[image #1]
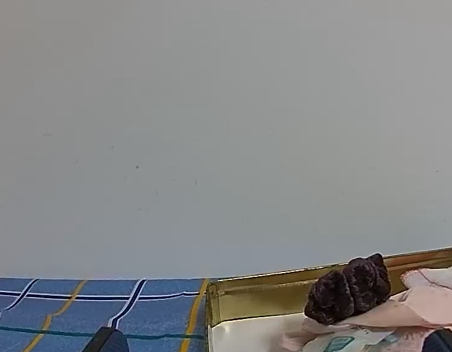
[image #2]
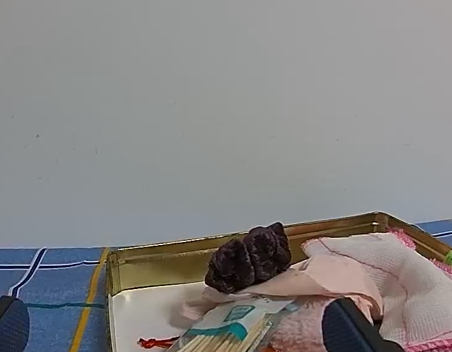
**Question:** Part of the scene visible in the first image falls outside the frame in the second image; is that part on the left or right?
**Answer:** left

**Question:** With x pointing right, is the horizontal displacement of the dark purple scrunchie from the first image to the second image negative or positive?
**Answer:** negative

